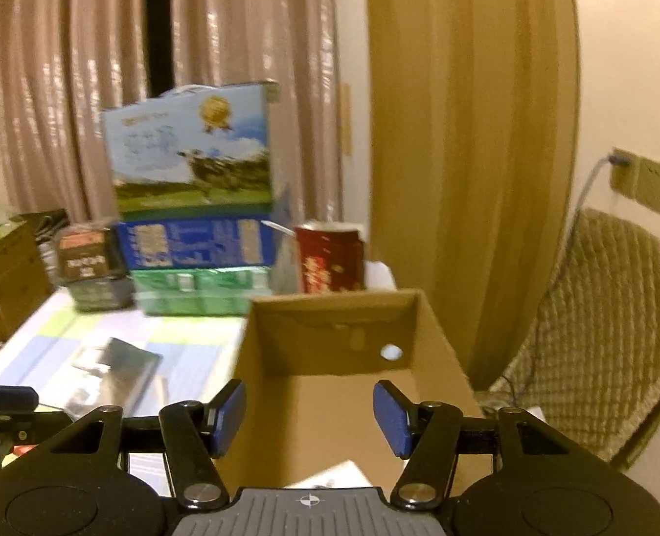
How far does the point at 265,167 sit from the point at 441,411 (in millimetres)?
466

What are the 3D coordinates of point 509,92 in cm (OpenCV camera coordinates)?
(37.2, -36.8, 63.5)

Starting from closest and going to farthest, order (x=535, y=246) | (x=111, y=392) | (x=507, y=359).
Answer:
(x=111, y=392) < (x=535, y=246) < (x=507, y=359)

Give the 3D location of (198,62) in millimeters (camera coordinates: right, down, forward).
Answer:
(-527, -869, 1292)

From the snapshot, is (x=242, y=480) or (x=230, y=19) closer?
(x=242, y=480)

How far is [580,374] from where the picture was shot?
1.935 ft

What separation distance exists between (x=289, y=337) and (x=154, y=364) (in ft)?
0.74

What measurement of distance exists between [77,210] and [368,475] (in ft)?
5.41

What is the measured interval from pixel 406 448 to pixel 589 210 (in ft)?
2.48

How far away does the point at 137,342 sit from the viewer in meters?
0.55

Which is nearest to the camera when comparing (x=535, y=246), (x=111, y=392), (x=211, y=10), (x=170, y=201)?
(x=111, y=392)

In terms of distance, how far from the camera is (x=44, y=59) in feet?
3.60

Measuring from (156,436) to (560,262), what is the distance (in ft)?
2.71

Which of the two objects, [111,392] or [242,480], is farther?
[111,392]

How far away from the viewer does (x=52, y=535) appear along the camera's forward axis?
0.03 metres

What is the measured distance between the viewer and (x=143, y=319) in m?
0.61

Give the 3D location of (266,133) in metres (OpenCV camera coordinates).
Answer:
(-0.085, -0.187, 0.480)

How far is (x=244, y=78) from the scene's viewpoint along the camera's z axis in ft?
4.41

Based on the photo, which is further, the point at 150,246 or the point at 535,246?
the point at 535,246

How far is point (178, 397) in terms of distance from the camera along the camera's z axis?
1.465 feet

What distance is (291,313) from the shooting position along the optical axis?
436mm

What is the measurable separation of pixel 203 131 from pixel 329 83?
1.01 metres

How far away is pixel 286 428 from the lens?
15.89 inches
